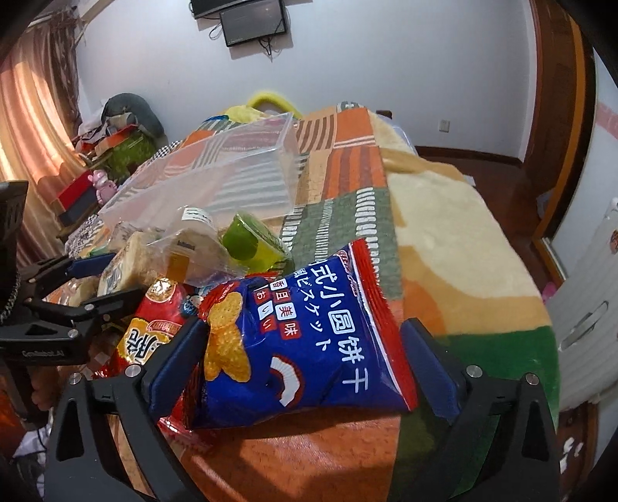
distance camera to the surface at column 326, row 112 (centimeters) ... 65
distance to the surface at column 411, row 219 minus distance to the blue biscuit bag at column 294, row 340 (centimeters) ... 9
pixel of the green jelly cup ... column 250, row 239
red snack bag (x, y) ... column 155, row 316
